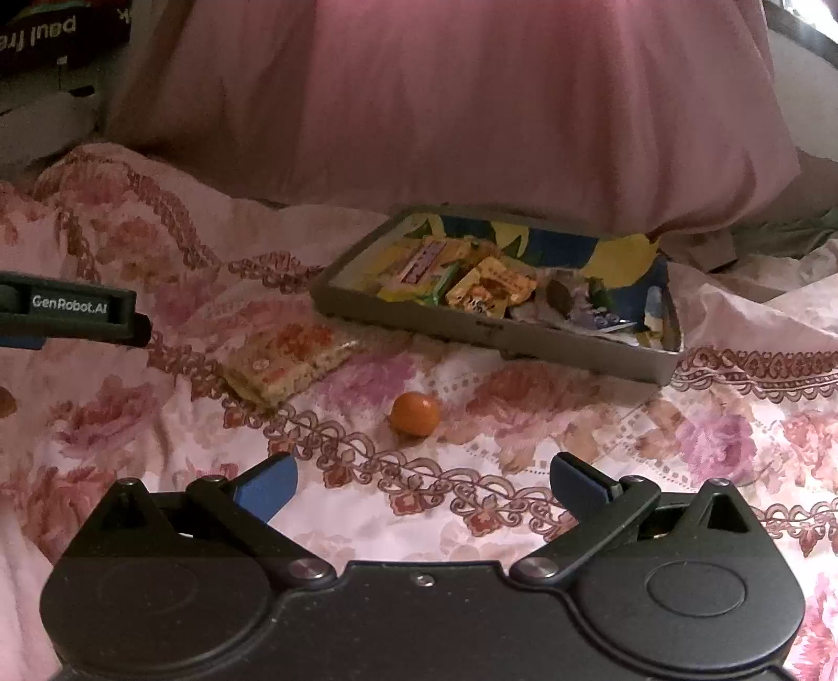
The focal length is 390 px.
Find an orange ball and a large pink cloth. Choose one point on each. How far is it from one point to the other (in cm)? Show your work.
Orange ball: pixel (414, 415), depth ~ 26.5 cm
Large pink cloth: pixel (624, 117), depth ~ 41.6 cm
Difference in the image plane ~ 47.5 cm
Depth difference = 41.6 - 26.5 = 15.1 cm
Total distance = sqrt(difference in the image plane**2 + depth difference**2) = sqrt(47.5**2 + 15.1**2) = 49.8 cm
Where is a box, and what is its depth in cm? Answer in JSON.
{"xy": [519, 339], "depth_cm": 32.1}
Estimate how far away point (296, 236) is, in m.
0.518
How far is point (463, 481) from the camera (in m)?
0.239
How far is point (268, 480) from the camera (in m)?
0.103
